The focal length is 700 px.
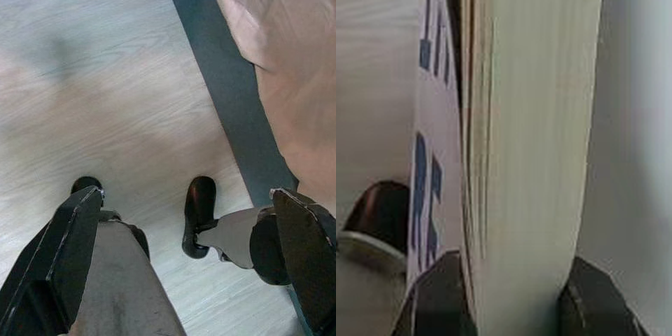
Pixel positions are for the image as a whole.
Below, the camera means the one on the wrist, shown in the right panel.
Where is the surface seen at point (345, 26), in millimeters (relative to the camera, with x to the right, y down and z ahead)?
(-141, -125, 603)

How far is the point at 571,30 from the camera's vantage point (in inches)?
3.33

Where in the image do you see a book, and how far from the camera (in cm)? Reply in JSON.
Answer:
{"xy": [525, 36], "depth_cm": 8.3}

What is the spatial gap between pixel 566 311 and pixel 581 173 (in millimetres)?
17

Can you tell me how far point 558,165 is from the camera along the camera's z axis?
0.086m

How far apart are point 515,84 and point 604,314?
0.029 m

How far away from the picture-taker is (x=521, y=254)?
86 mm

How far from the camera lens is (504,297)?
0.086 meters

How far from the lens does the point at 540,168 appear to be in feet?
0.279

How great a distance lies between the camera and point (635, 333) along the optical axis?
0.269ft

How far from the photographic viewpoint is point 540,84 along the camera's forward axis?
0.276 feet

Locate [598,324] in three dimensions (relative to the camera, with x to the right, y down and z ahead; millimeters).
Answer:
(11, 18, 82)

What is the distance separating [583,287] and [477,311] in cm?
1.4

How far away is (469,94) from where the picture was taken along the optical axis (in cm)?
8.5
